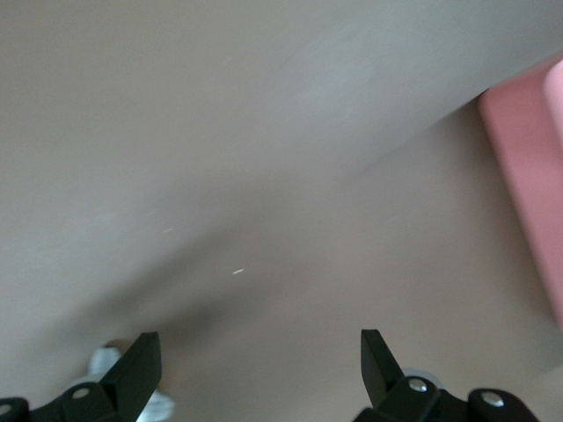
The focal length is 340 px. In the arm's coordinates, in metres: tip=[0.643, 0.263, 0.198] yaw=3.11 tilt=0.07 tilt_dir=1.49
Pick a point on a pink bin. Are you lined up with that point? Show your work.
Pink bin: at (522, 107)
Where the gripper would land: (271, 234)
Offset right in the image ≈ 0.214 m
Offset up in the image ≈ 0.120 m
Image right, in the arm's axes = (cos(yaw), sin(yaw)) = (cos(3.11), sin(3.11)) = (-1.000, 0.032)
Image up, in the arm's axes = (-sin(yaw), cos(yaw)) = (-0.032, -1.000)
Move = offset right * image right + offset up * image up = 0.214 * (-1.000, 0.032) + 0.120 * (-0.032, -1.000) = (-0.218, -0.113) m
Target = tip + move = (0.643, 0.263) + (-0.218, -0.113) = (0.425, 0.150) m
Distance to move = sqrt((-0.218)^2 + (-0.113)^2) = 0.246 m
Lined up (within 0.02 m)? 0.246 >= 0.02, so no
